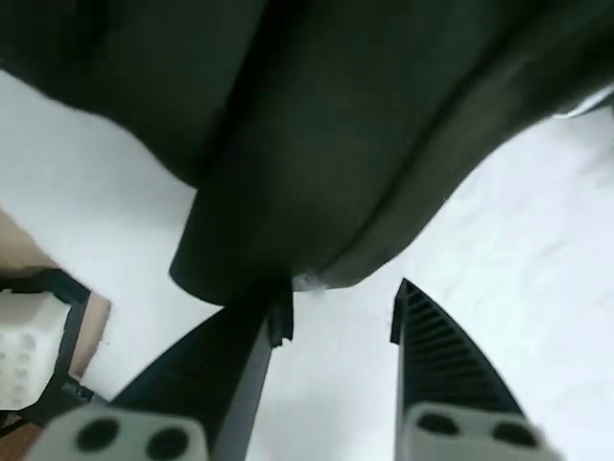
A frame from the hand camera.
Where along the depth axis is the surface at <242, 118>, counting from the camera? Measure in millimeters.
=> around 103 millimeters
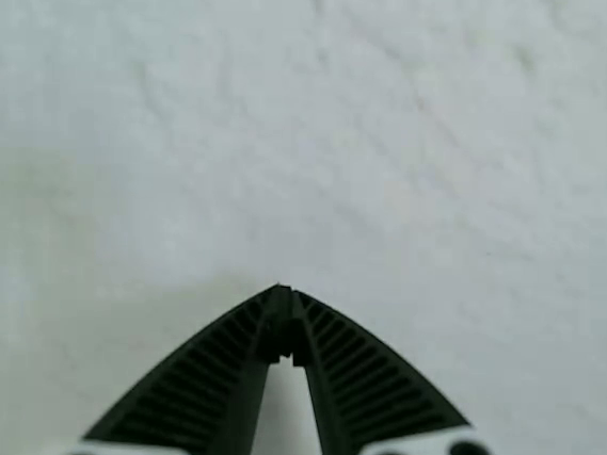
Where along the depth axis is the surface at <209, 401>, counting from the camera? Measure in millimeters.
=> around 89 millimeters
